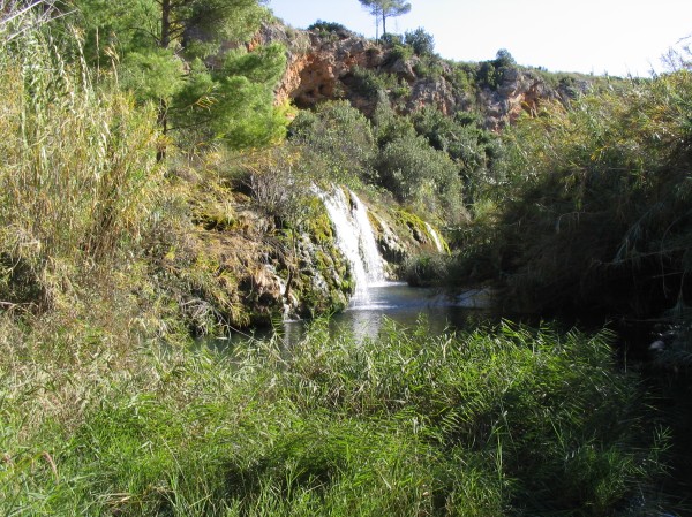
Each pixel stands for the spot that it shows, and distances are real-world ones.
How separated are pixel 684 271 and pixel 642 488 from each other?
2.78m

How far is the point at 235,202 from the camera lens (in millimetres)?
12789

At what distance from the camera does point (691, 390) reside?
22.6 feet

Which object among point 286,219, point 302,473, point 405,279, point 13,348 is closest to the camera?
point 302,473

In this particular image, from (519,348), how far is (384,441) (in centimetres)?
256

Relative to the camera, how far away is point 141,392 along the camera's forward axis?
16.6 feet

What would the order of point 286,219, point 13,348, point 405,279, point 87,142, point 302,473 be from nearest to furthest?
point 302,473 → point 13,348 → point 87,142 → point 286,219 → point 405,279

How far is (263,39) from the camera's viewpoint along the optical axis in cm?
3003

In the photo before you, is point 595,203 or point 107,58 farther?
point 107,58

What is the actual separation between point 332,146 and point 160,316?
58.2ft

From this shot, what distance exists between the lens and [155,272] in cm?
846

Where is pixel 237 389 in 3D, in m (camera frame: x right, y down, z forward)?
(-0.83, 1.01, 5.38)

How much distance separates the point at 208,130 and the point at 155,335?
613cm

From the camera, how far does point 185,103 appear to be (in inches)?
455

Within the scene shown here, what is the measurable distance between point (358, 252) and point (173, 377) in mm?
10886

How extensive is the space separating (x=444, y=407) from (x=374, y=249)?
12071 mm

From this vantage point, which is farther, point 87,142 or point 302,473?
point 87,142

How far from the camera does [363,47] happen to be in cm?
3606

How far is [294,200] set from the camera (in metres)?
13.4

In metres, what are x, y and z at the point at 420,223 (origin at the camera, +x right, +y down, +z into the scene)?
(2.32, -1.08, 21.94)

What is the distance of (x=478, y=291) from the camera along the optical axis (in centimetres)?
1119

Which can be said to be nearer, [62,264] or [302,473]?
[302,473]

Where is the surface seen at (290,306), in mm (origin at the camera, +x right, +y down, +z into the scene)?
(-987, 854, 12391)
